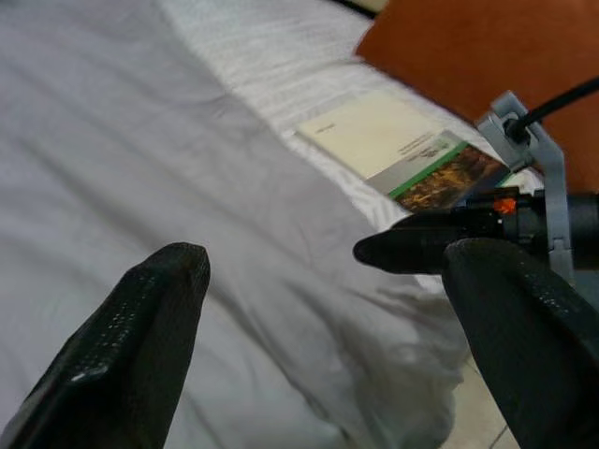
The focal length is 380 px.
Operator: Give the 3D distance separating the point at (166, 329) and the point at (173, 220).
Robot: 31.5 centimetres
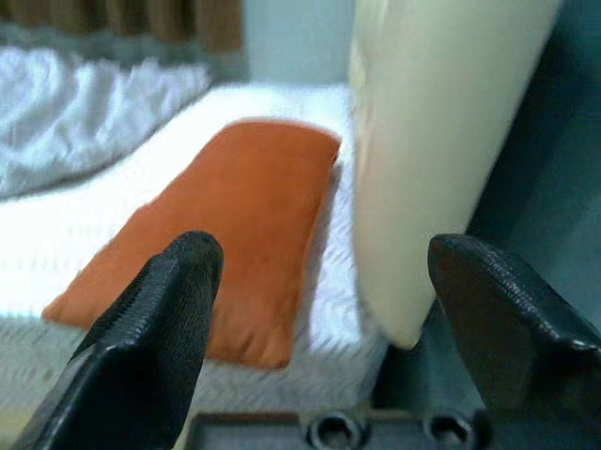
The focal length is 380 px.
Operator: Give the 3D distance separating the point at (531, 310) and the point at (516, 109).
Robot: 23.5 centimetres
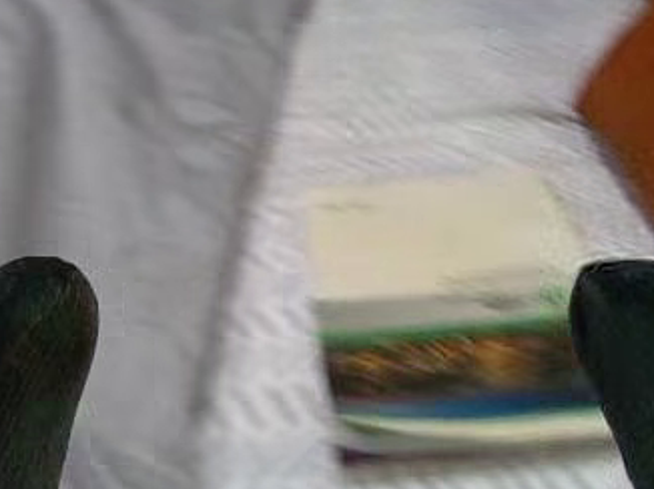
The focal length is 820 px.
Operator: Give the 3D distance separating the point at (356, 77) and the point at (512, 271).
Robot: 36.7 centimetres
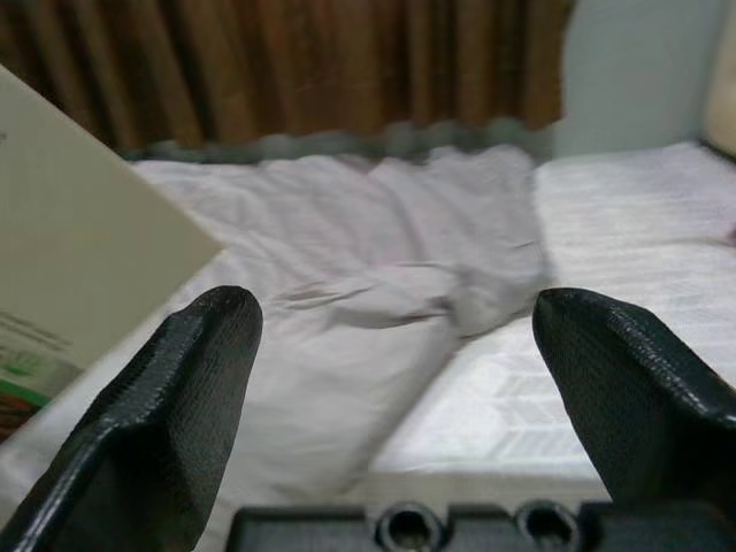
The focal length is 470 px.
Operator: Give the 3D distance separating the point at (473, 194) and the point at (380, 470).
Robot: 64.4 centimetres
